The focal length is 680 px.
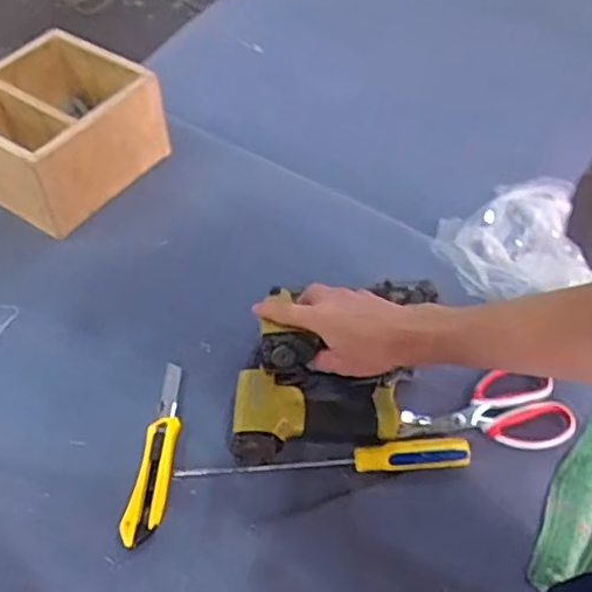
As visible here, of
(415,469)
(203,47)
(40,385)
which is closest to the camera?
(415,469)

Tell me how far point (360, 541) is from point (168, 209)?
50.0cm

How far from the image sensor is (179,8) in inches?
91.05

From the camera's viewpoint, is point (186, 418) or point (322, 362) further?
point (186, 418)

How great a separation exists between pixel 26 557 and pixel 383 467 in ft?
1.16

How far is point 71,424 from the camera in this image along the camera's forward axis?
719 mm

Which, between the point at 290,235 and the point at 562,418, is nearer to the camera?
the point at 562,418

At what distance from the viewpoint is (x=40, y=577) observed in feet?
2.00

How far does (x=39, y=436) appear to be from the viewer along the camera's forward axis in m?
0.71

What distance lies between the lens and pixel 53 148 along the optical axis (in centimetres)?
78.9

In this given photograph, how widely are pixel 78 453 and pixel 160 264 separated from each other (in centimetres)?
28.2

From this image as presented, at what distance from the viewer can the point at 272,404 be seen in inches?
27.89

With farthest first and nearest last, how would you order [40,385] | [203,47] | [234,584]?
[203,47] → [40,385] → [234,584]

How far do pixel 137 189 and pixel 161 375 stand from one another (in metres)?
0.30

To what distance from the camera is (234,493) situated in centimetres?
67.7

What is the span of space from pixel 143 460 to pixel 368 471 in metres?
0.23

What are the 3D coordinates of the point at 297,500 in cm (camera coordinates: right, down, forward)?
(0.1, 20.4, 67.5)

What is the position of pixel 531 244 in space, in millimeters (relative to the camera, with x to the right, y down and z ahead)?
(323, -70, 951)

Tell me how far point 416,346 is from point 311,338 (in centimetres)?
10.1

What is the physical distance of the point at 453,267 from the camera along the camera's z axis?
33.94 inches

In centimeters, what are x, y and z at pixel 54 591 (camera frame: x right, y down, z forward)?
(-22.0, 26.9, 60.3)

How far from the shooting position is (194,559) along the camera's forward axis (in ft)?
2.08
